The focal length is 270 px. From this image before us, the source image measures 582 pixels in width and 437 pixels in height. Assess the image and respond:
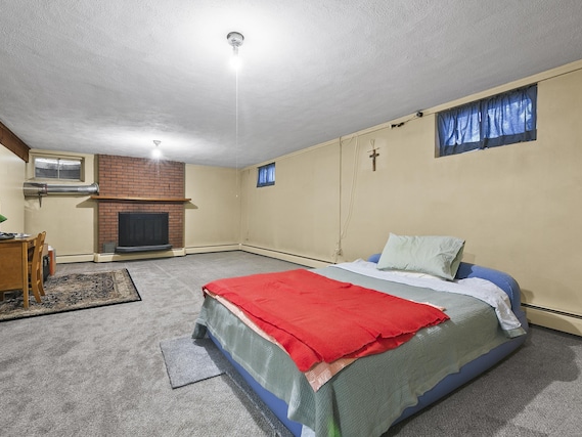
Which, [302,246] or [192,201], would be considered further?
[192,201]

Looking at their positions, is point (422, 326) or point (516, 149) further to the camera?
point (516, 149)

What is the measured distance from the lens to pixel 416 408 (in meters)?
1.53

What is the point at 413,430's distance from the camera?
4.69 ft

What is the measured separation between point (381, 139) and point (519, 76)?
170 cm

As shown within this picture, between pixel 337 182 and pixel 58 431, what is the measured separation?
4.53m

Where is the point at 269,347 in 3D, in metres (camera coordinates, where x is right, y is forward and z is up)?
(-0.12, 1.49, -0.71)

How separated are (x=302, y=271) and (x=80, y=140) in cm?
492

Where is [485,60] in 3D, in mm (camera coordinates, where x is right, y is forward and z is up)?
(1698, 2489, 1385)

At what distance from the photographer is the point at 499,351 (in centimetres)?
209

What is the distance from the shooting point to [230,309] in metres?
1.93

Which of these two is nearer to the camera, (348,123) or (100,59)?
(100,59)

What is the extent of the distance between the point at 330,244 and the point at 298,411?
13.2 feet

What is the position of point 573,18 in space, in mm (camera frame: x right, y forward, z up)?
(1931, 1978, 1371)

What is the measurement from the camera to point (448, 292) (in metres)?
2.31

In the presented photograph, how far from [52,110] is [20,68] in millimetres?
1189

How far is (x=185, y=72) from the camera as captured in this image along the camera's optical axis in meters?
2.54

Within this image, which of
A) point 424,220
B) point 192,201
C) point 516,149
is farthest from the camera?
point 192,201

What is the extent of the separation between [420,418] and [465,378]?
518 millimetres

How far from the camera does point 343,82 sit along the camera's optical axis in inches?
112

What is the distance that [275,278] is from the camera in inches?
98.8

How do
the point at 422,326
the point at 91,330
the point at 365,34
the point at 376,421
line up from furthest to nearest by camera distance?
the point at 91,330 → the point at 365,34 → the point at 422,326 → the point at 376,421

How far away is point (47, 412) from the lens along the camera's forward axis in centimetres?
144
